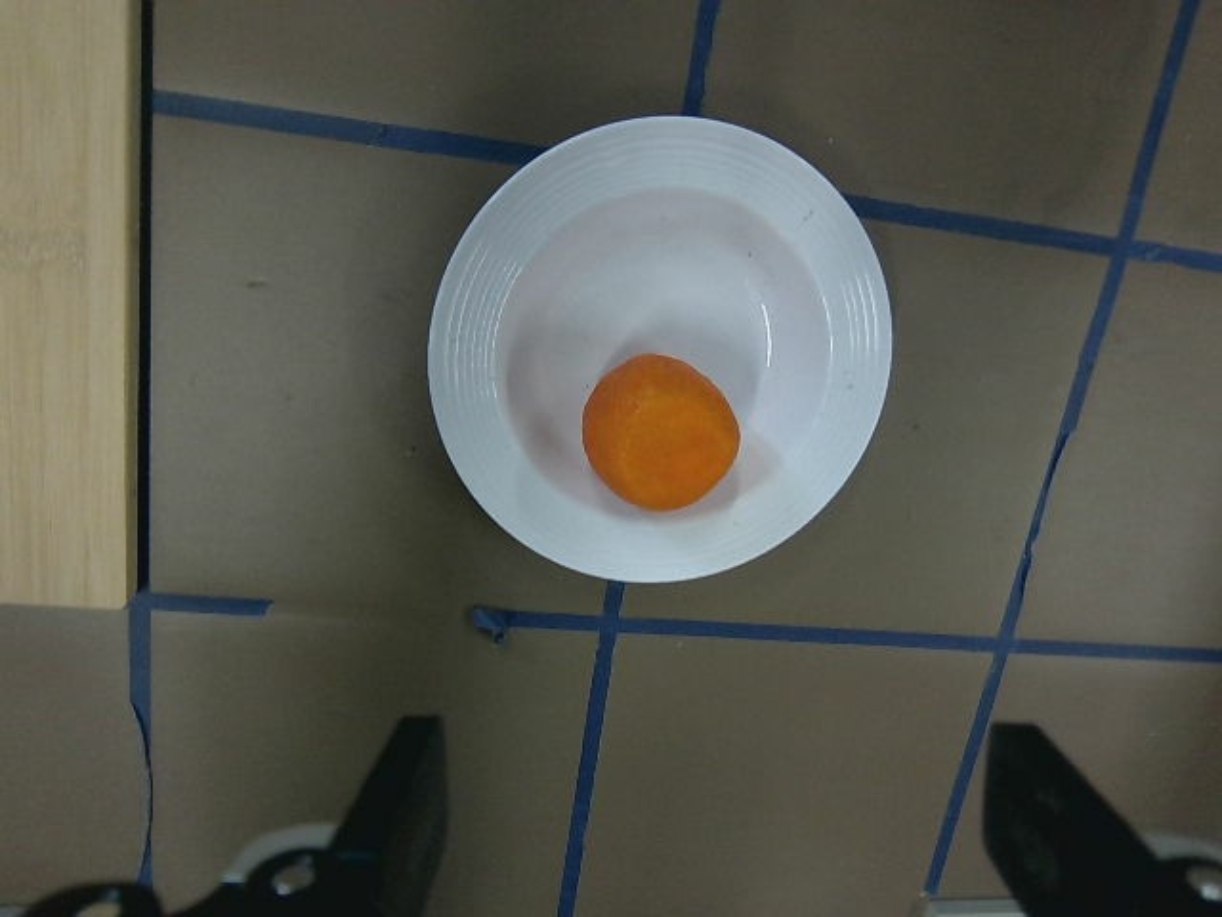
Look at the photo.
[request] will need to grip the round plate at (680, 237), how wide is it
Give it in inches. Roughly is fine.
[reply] About 9 in.
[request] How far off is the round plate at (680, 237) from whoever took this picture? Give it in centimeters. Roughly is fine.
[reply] Somewhere near 42 cm.
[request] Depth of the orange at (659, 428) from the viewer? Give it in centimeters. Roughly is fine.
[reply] It's roughly 38 cm from the lens.
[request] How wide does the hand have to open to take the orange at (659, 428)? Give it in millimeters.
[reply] 71 mm
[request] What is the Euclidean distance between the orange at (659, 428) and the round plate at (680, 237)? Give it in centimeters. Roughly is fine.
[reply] Around 10 cm, point to point.
